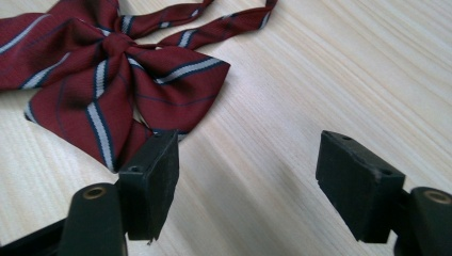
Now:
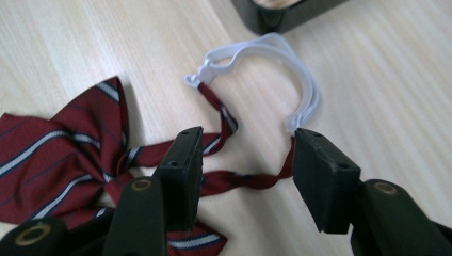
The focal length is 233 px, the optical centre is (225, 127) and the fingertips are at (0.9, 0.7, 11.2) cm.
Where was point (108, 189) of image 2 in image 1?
[107, 43]
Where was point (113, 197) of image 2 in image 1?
[112, 52]
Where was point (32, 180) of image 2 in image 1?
[32, 45]
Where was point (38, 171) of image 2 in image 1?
[38, 36]
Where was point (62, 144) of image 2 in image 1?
[60, 13]
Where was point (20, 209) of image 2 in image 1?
[19, 73]
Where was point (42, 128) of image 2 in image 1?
[38, 12]
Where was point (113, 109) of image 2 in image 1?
out of view
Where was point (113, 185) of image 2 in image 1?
[113, 38]
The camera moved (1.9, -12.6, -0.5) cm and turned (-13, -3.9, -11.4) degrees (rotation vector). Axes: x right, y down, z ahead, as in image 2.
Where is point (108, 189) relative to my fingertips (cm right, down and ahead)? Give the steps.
Same point in image 1: (107, 43)
Lens distortion: small
With the camera's turn undone = (107, 43) rotated by (13, 3.9, 11.4) degrees = (139, -43)
Shift in y = -43 - 189 = -232 px
Pixels from centre = -43 - 127 = -170 px
Depth = (focal length * move down - pixels from centre * move ahead) / shift = (233 * (-12.6) - (-170) * (-0.5)) / (-232) = (-2935.8 - 85) / (-232) = -3020.8 / (-232) = 13.0 cm
Right of the camera = (x - centre x) * depth / focal length = (108 - 225) * 13.0 / 233 = -6.5 cm
Down from the camera = (y - centre y) * depth / focal length = (189 - 127) * 13.0 / 233 = 3.5 cm
Offset = (right, down, depth) - fingertips = (-6.5, 3.5, 13.0) - (0.9, 0.7, 11.2) = (-7.4, 2.8, 1.8) cm
Between the fingers? no
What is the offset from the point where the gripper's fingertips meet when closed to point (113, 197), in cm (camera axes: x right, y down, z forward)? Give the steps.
Same point in image 1: (112, 52)
Lens distortion: small
With the camera's turn undone = (112, 52) rotated by (13, 3.9, 11.4) degrees = (143, -31)
Shift in y = -31 - 197 = -228 px
Pixels from centre = -31 - 127 = -158 px
Depth = (focal length * move down - pixels from centre * move ahead) / shift = (233 * (-12.6) - (-158) * (-0.5)) / (-228) = (-2935.8 - 79) / (-228) = -3014.8 / (-228) = 13.2 cm
Right of the camera = (x - centre x) * depth / focal length = (113 - 225) * 13.2 / 233 = -6.3 cm
Down from the camera = (y - centre y) * depth / focal length = (197 - 127) * 13.2 / 233 = 4.0 cm
Offset = (right, down, depth) - fingertips = (-6.3, 4.0, 13.2) - (0.9, 0.7, 11.2) = (-7.2, 3.3, 2.0) cm
Between the fingers? no
